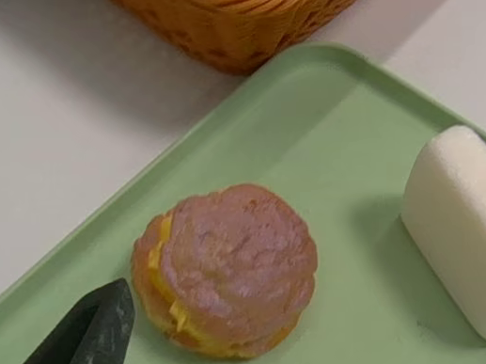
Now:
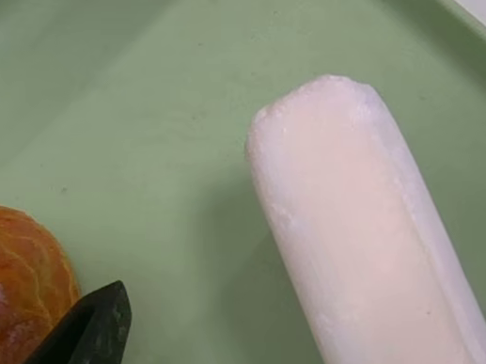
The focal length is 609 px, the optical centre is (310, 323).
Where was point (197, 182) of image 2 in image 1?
[347, 205]
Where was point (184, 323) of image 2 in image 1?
[353, 272]
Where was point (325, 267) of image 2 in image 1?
[476, 189]
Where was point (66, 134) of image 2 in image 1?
[269, 184]
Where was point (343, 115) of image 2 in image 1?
[468, 139]
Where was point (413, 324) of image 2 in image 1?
out of view
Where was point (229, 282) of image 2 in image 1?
[374, 251]
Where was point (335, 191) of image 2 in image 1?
[473, 164]
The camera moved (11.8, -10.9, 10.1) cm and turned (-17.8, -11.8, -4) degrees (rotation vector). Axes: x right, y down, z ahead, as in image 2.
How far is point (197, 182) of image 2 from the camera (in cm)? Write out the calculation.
In image 1: (347, 205)
Lens distortion: small
Without the rotation = (347, 205) rotated by (17.8, 11.8, 4) degrees = (507, -13)
Parallax in x = 507 − 197 = 310 px
Pixels from centre = 507 − 310 = 197 px
Depth = (focal length × move right − pixels from centre × move ahead) / parallax = (609 × 11.8 − 197 × 10.1) / 310 = (7186.2 − 1989.7) / 310 = 5196.5 / 310 = 16.8 cm
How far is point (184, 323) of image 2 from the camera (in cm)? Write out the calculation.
In image 1: (353, 272)
Lens distortion: small
Without the rotation = (353, 272) rotated by (17.8, 11.8, 4) degrees = (504, 71)
Parallax in x = 504 − 184 = 320 px
Pixels from centre = 504 − 310 = 194 px
Depth = (focal length × move right − pixels from centre × move ahead) / parallax = (609 × 11.8 − 194 × 10.1) / 320 = (7186.2 − 1959.4) / 320 = 5226.8 / 320 = 16.3 cm
